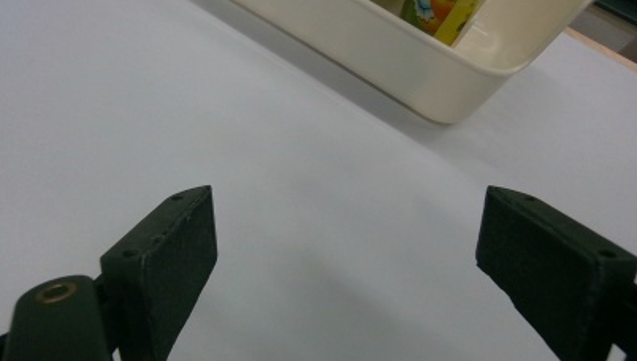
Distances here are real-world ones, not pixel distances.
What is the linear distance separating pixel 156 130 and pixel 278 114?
0.060 m

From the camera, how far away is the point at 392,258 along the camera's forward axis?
152 mm

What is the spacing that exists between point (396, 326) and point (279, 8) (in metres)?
0.177

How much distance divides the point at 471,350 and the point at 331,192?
88 mm

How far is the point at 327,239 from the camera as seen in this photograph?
0.150 meters

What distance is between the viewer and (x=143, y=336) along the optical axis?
0.064m

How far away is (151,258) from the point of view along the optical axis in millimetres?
62

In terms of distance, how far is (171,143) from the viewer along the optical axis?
158 millimetres

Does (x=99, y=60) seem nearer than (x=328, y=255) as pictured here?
No

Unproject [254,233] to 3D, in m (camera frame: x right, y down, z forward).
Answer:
(-0.027, 0.022, 0.144)

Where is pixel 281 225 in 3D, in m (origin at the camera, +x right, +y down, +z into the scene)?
(-0.016, 0.020, 0.149)

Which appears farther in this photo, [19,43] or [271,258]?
[19,43]

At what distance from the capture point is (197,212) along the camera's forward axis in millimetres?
83

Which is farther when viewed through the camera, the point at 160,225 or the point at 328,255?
the point at 328,255

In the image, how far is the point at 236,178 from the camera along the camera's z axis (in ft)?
0.513

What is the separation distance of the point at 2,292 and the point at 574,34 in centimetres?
48.7

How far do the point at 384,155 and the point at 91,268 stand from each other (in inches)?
5.47

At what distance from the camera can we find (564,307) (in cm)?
7.0

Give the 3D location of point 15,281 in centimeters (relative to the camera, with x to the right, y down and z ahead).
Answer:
(-10.3, 3.4, 11.5)

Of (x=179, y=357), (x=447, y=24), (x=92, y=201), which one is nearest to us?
(x=179, y=357)

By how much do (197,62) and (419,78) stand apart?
12.0 cm

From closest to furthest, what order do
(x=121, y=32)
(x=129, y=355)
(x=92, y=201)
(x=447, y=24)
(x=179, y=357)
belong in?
(x=129, y=355)
(x=179, y=357)
(x=92, y=201)
(x=447, y=24)
(x=121, y=32)

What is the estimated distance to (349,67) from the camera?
0.200 metres
